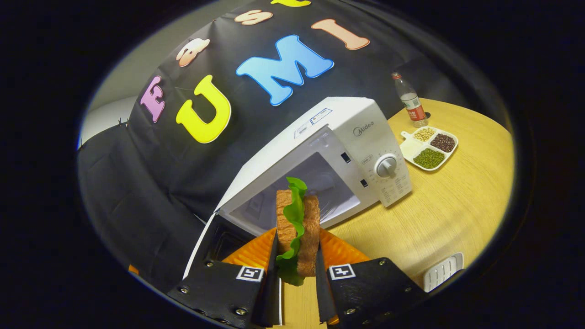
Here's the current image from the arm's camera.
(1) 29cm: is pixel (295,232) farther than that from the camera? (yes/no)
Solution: No
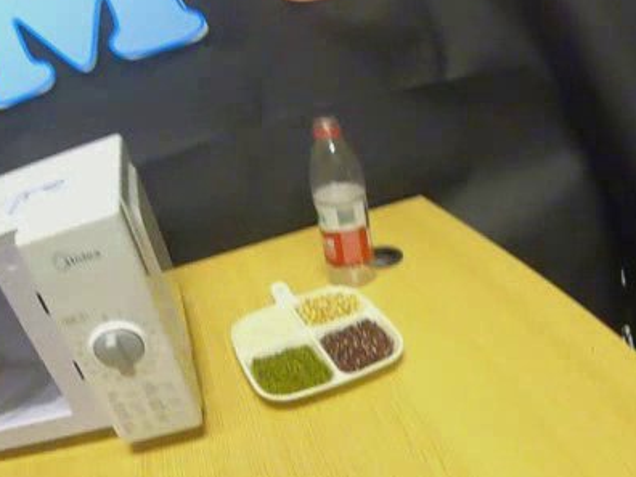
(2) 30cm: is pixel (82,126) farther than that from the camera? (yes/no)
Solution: Yes
